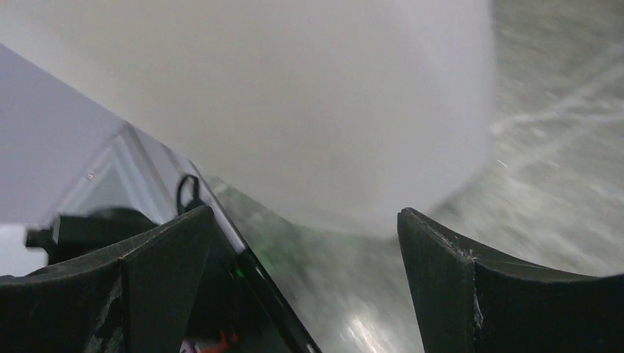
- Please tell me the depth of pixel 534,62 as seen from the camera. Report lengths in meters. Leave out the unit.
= 0.230
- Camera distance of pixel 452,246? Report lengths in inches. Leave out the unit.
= 3.7
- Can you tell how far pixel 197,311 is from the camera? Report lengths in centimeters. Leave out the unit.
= 22.8
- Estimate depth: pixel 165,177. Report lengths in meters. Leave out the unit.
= 0.363
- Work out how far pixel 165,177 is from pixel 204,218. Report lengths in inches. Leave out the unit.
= 10.0
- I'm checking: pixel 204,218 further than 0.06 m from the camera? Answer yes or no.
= yes
